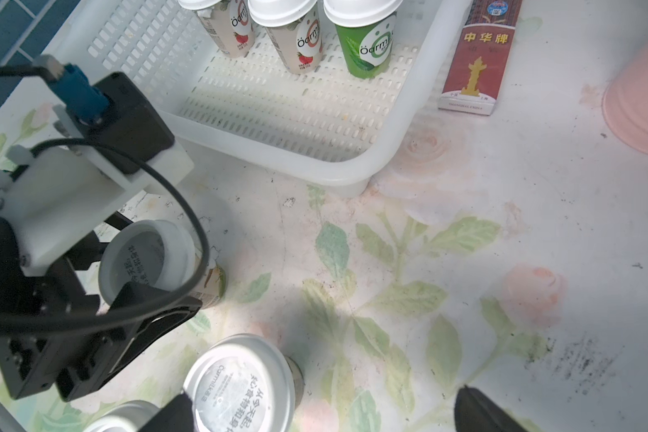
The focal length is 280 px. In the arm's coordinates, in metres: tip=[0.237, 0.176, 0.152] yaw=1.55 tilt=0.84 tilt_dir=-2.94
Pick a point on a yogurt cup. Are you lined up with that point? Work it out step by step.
Yogurt cup: pixel (361, 8)
Where the gripper would land if lowered vertically: (362, 374)
Gap right in the image ≈ 0.020 m
Gap up in the image ≈ 0.261 m
Image right, in the arm's axes = (cos(yaw), sin(yaw)) = (cos(1.55), sin(1.55)) = (0.021, 1.000)
Image up, in the arm's axes = (-sin(yaw), cos(yaw)) = (-1.000, 0.021)
Move = gap right × image right + gap up × image up = 0.020 × (0.021, 1.000) + 0.261 × (-1.000, 0.021) = (-0.261, 0.025) m
Goal = tip + move = (0.237, 0.176) + (-0.261, 0.025) = (-0.024, 0.201) m
Length of the move = √((-0.261)² + 0.025²) = 0.262 m
Lined up (within 0.02 m)? 0.262 ≥ 0.02, so no
